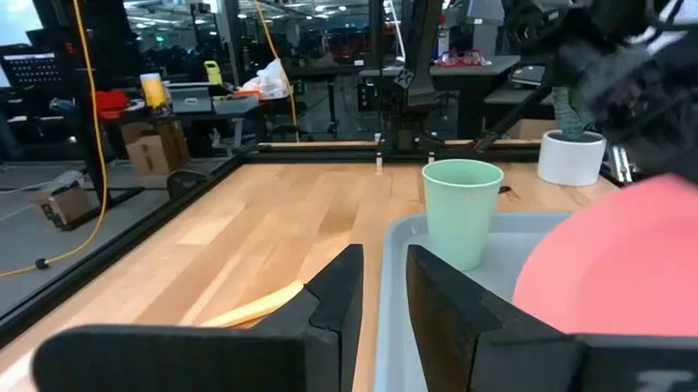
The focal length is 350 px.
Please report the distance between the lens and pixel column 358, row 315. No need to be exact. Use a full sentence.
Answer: Pixel column 358, row 315 sits 3 in from the camera.
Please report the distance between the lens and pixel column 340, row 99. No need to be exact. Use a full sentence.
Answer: Pixel column 340, row 99 sits 146 in from the camera.
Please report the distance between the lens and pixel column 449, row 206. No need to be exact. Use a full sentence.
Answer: Pixel column 449, row 206 sits 14 in from the camera.
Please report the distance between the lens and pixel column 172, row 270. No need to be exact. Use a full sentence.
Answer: Pixel column 172, row 270 sits 17 in from the camera.
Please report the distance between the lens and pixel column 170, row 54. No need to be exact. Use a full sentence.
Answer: Pixel column 170, row 54 sits 132 in from the camera.
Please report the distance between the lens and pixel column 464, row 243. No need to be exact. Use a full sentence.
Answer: Pixel column 464, row 243 sits 15 in from the camera.
